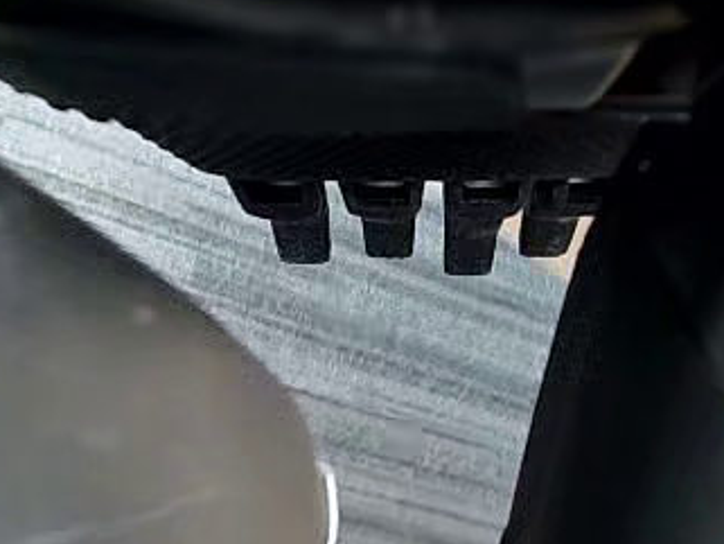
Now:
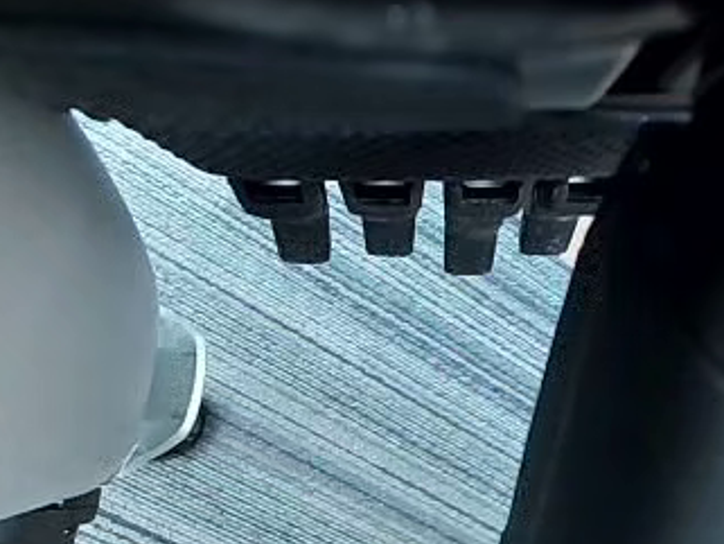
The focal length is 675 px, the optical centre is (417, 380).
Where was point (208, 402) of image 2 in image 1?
hidden
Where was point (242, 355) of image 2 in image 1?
hidden
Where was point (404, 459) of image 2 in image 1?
[419, 486]
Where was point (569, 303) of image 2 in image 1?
on the gripper
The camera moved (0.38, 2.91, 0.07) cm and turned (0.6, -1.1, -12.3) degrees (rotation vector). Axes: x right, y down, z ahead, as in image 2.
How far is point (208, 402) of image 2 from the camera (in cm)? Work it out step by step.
Same point in image 1: hidden, so can't triangulate
Depth by eye ≈ 51.1 cm
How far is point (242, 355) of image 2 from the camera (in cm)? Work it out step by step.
Same point in image 1: hidden, so can't triangulate
Depth by eye ≈ 52.3 cm
